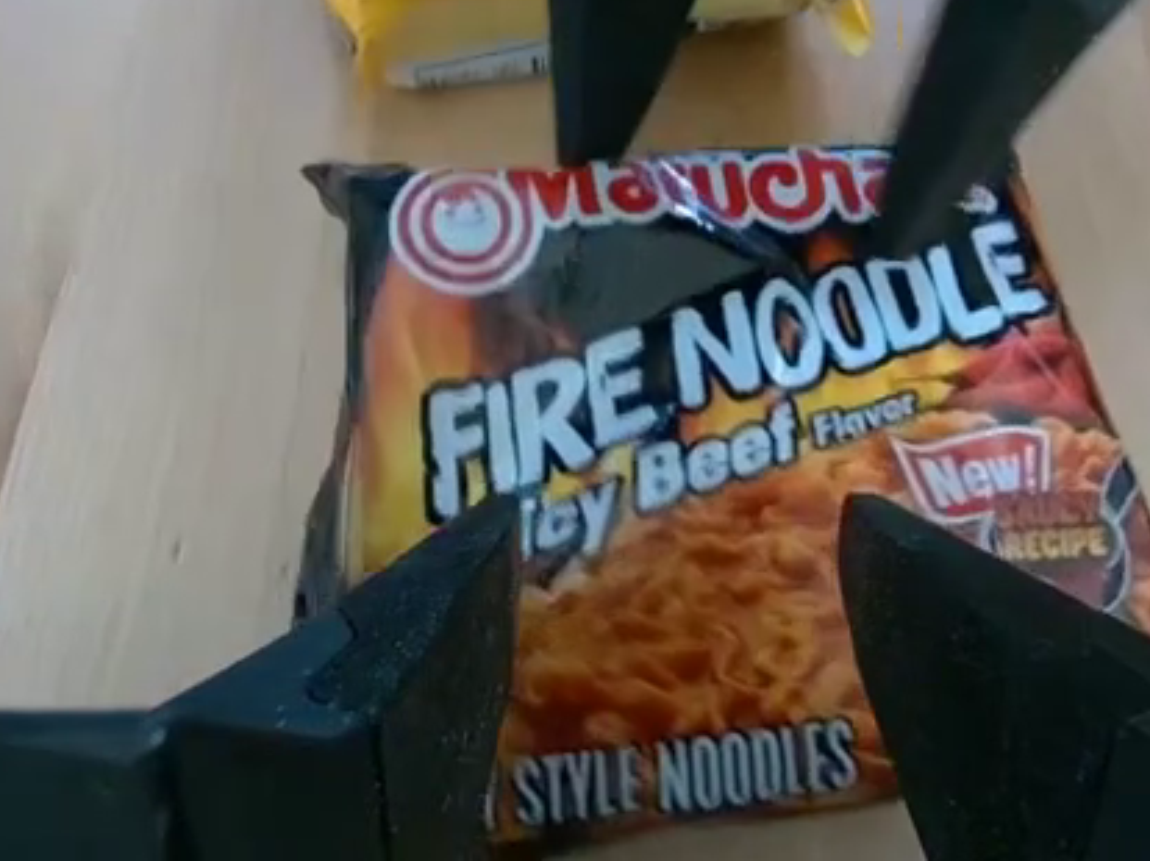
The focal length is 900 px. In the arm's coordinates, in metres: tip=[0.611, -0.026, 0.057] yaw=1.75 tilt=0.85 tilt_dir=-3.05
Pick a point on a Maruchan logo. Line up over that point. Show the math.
Maruchan logo: pixel (534, 226)
Where the gripper would land: (650, 577)
Offset right in the image ≈ -0.019 m
Offset up in the image ≈ 0.054 m
Image right, in the arm's axes = (cos(yaw), sin(yaw)) = (cos(1.75), sin(1.75)) = (-0.178, 0.984)
Image up, in the arm's axes = (-sin(yaw), cos(yaw)) = (-0.984, -0.178)
Move = offset right · image right + offset up · image up = -0.019 · (-0.178, 0.984) + 0.054 · (-0.984, -0.178) = (-0.050, -0.028) m
Goal = tip + move = (0.611, -0.026) + (-0.050, -0.028) = (0.561, -0.054) m
Distance to move = √((-0.050)² + (-0.028)²) = 0.057 m
Lined up already (within 0.02 m)? 0.057 ≥ 0.02, so no
